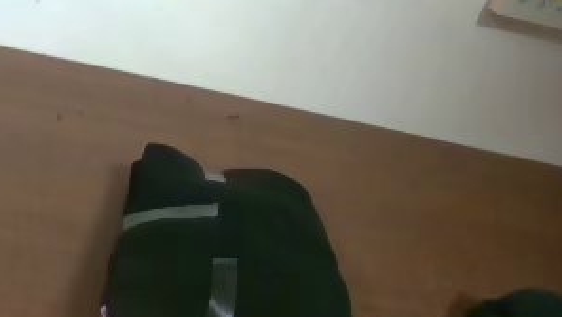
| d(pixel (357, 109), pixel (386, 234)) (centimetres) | 20.4 |
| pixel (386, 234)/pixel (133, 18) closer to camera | pixel (386, 234) |
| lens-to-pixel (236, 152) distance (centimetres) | 53.2 |
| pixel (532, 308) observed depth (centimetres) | 39.2 |
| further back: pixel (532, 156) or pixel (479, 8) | pixel (532, 156) |
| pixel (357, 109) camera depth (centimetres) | 66.7 |
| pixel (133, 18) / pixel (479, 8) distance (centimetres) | 33.1 |
